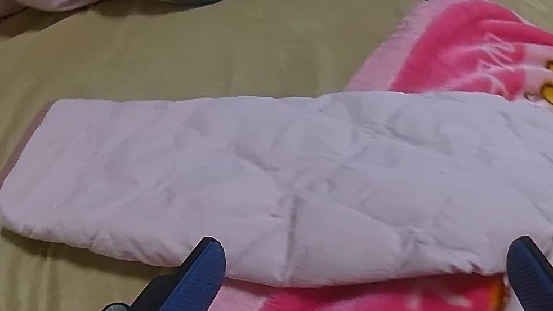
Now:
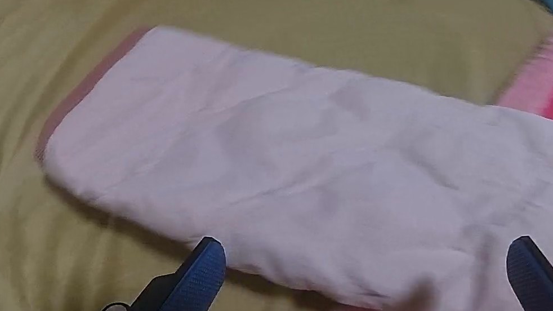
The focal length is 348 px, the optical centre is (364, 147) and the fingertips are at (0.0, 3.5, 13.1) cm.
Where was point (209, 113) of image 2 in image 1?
[98, 156]
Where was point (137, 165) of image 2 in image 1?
[54, 203]
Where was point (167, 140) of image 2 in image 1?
[71, 181]
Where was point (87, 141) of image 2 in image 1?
[21, 194]
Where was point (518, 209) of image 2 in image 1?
[333, 174]
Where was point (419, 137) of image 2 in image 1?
[249, 137]
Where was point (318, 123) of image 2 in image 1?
[171, 144]
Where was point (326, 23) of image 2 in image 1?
[190, 62]
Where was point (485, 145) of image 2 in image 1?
[307, 129]
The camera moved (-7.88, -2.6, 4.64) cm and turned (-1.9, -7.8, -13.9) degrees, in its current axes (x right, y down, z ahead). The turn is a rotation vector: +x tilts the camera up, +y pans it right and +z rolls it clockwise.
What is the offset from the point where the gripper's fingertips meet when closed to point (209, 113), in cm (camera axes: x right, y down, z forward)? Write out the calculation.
In image 1: (98, 156)
Lens distortion: too large to triangulate
Depth by eye ≈ 18.6 cm
Right of the camera ≈ -8.9 cm
Down from the camera ≈ -1.9 cm
From the fingertips = (right, down, depth) - fingertips = (-8.9, -1.9, 18.6) - (0.0, 3.5, 13.1) = (-8.9, -5.4, 5.5) cm
Would the fingertips close on that exact spot? no
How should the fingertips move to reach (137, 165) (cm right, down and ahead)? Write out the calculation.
In image 1: (54, 203)
Lens distortion: too large to triangulate
Depth by eye ≈ 14.8 cm
Right of the camera ≈ -11.4 cm
Down from the camera ≈ 0.9 cm
From the fingertips = (right, down, depth) - fingertips = (-11.4, 0.9, 14.8) - (0.0, 3.5, 13.1) = (-11.4, -2.6, 1.7) cm
Would the fingertips close on that exact spot? no
